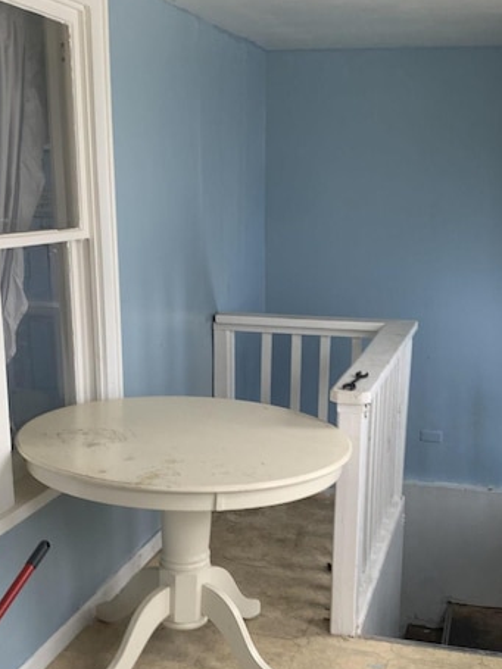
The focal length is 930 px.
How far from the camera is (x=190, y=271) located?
3984 mm

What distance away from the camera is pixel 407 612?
5.14m

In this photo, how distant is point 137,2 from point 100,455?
1678 mm

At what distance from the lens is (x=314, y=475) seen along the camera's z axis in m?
2.40

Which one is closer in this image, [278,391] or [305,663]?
[305,663]

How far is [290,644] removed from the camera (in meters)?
2.91

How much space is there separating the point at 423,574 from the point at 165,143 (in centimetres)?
284

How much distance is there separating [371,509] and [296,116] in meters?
2.52

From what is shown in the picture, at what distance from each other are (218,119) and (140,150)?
3.21 ft

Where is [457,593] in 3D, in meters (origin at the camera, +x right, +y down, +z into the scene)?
(1.15, 1.44, 5.05)

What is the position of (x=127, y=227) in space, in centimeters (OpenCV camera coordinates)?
(-43, -37, 331)

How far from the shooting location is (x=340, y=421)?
2.86 meters

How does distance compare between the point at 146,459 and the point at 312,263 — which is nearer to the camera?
the point at 146,459

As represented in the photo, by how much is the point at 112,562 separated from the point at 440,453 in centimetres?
236

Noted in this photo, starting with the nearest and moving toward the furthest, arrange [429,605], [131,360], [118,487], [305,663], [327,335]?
[118,487] < [305,663] < [131,360] < [327,335] < [429,605]

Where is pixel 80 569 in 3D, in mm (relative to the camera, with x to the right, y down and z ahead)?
(-563, 776, 3012)

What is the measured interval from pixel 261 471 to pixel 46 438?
648 millimetres

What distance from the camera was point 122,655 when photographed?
8.58ft

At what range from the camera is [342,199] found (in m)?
5.05

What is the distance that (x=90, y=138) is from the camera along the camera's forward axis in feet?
9.88

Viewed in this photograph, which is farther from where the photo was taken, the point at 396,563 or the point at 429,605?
the point at 429,605

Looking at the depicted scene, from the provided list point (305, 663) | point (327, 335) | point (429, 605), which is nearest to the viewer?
point (305, 663)

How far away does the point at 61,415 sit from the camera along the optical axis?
2877 mm
